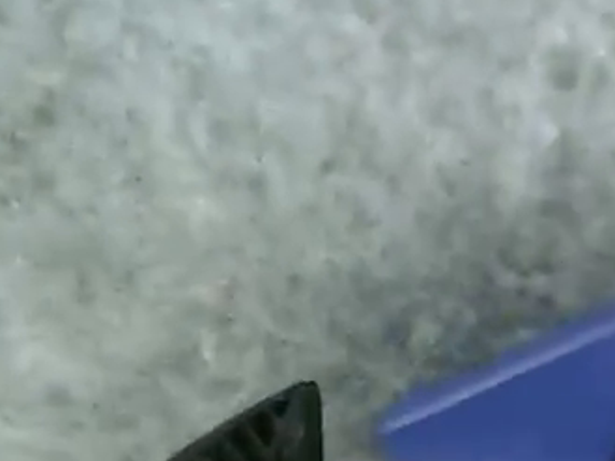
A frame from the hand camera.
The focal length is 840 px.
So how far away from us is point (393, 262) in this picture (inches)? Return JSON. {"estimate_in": 4.9}
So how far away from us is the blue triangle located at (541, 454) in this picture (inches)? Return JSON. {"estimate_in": 4.7}
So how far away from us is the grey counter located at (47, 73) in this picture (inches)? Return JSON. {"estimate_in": 5.2}
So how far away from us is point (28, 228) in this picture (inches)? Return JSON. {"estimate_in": 5.4}
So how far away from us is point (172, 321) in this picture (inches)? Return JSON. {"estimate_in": 5.3}
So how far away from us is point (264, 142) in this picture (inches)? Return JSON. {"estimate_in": 4.9}
